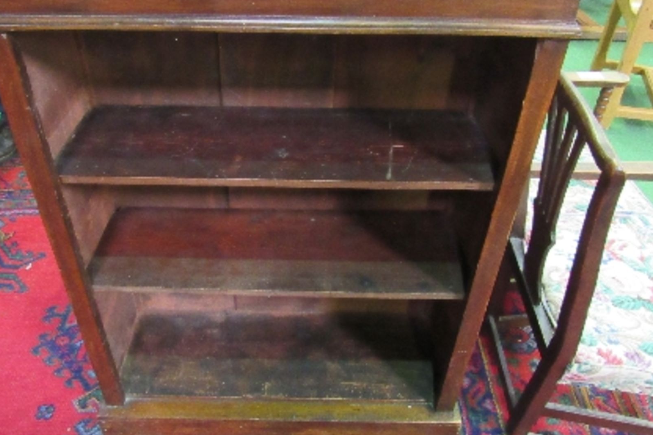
Camera distance of the lower wooden shelf at (281,252), in centimeters? Number only. Answer: 147
Camera distance of the wooden shelf at (280,147), in centimeters? Number only. Answer: 131
Camera distance of point (236,357), in centimeters? Number only. Answer: 170
Camera distance of the chair leg at (621,68), in centimeters? Number only. Answer: 276
Camera distance of point (26,402), in centimeters? Number only. Answer: 173
Camera distance of point (483,138), in centimeters? Number only. Answer: 134
How far is point (67,168) from where the picture was taken, in centimeters? Number only. Answer: 126
